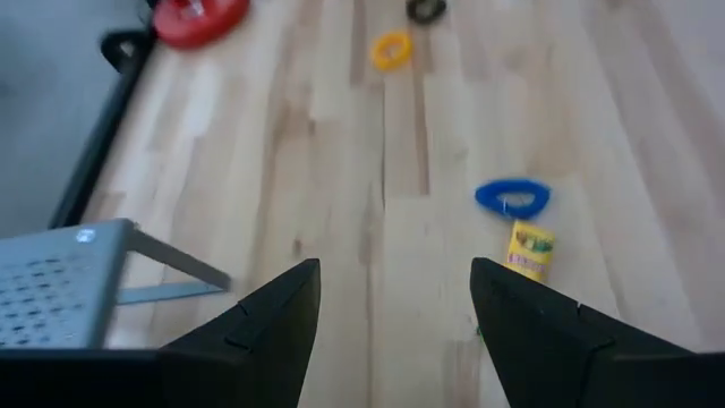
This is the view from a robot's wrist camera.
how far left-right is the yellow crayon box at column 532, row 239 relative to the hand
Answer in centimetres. right by 11.8 cm
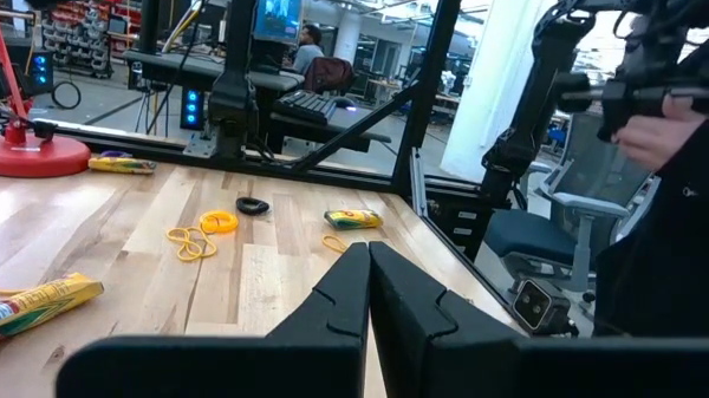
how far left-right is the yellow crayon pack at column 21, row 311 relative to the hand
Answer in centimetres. left by 24.3 cm
